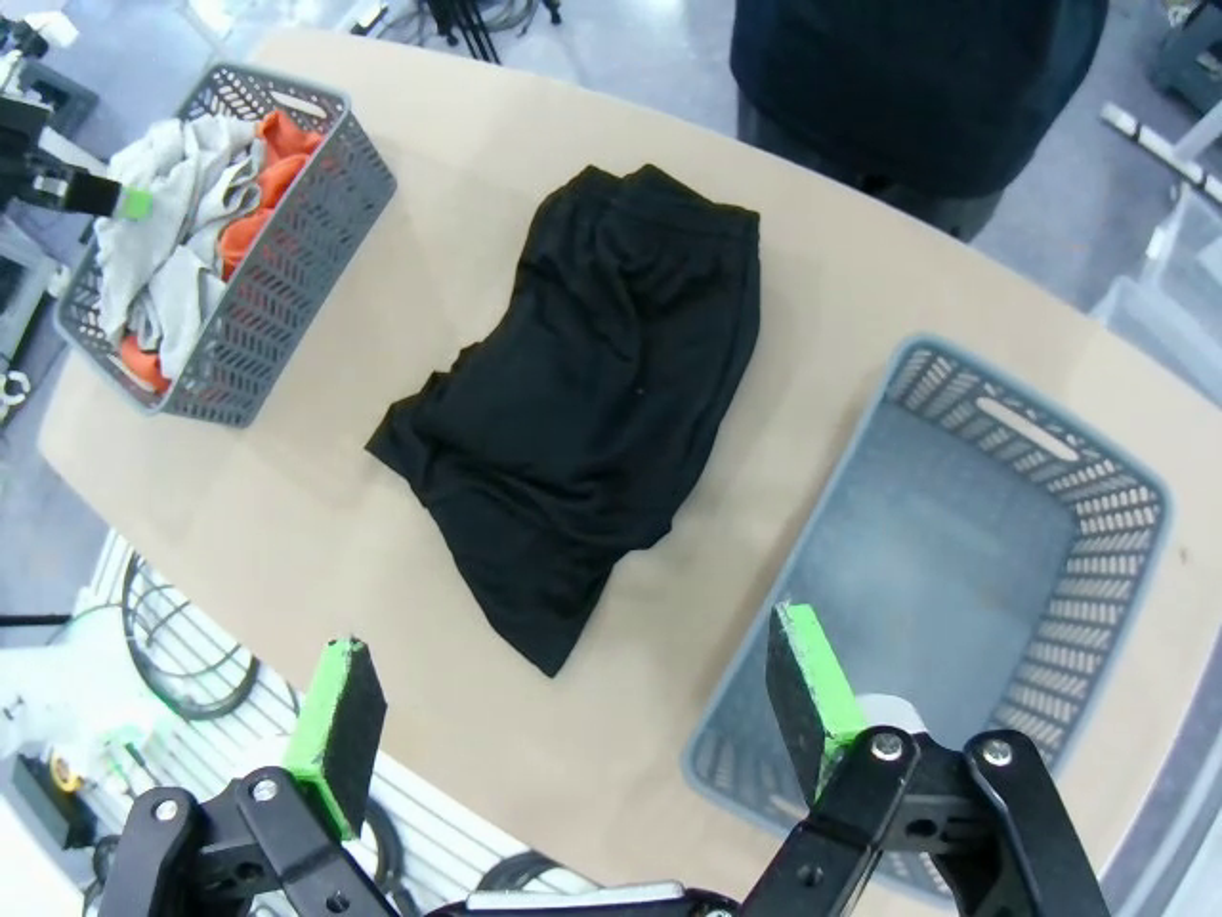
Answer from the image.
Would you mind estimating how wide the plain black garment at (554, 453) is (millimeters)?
190mm
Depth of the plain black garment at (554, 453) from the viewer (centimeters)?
49.1cm
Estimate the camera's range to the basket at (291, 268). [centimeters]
51.9cm
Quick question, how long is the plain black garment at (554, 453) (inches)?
13.0in
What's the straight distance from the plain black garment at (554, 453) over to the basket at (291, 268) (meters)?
0.277m
